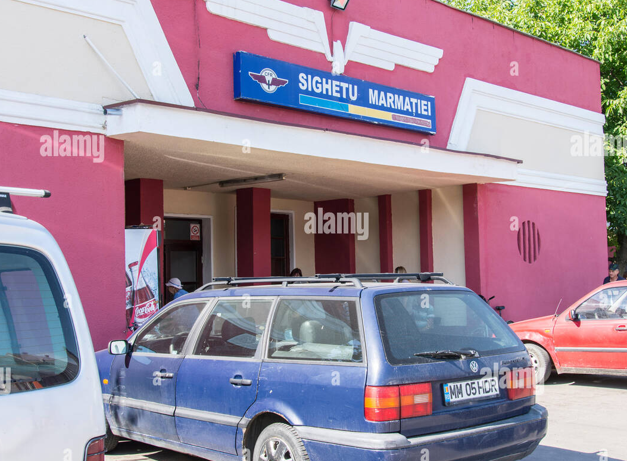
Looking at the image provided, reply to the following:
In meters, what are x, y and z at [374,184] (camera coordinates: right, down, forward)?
(1.22, -0.92, 13.60)

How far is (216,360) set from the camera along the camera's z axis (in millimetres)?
5241

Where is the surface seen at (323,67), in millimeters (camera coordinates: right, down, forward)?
(156, -2619, 11019)

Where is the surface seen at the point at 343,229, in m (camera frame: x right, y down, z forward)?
(0.71, -0.02, 15.78)

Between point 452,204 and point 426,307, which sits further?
point 452,204

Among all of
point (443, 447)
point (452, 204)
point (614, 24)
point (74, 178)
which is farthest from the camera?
point (614, 24)

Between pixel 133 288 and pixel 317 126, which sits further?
pixel 317 126

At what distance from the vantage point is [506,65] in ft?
48.3

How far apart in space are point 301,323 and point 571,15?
1701 cm

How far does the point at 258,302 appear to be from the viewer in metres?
5.27

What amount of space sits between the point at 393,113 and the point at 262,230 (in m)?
3.32

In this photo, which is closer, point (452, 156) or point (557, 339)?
point (557, 339)

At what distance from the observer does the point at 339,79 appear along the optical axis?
11.1 meters

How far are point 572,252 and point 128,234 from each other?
1097cm

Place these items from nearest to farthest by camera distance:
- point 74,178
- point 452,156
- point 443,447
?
point 443,447
point 74,178
point 452,156

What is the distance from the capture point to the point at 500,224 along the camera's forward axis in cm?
1427

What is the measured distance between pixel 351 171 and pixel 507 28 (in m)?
5.78

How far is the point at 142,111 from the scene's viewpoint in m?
8.19

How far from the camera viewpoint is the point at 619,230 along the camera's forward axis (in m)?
18.3

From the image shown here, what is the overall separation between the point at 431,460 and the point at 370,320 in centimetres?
97

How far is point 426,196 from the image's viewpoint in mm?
14706

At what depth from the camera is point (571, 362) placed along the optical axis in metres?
9.77

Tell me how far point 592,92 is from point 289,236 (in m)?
8.53
